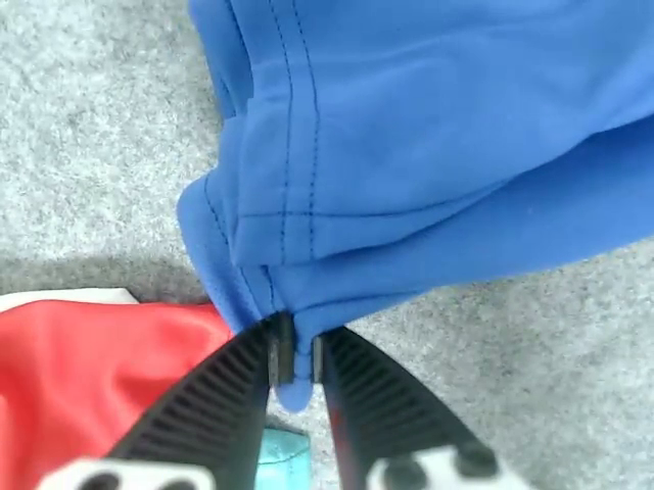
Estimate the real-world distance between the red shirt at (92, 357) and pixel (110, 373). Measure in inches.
0.3 inches
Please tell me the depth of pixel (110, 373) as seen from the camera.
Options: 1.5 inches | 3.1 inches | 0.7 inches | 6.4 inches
6.4 inches
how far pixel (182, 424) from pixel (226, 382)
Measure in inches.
0.6 inches
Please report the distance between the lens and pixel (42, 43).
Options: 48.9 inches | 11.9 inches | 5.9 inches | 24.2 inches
5.9 inches
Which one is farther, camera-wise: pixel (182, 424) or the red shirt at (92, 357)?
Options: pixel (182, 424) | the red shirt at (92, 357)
the red shirt at (92, 357)
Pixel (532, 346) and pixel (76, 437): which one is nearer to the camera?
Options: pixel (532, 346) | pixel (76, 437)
pixel (76, 437)
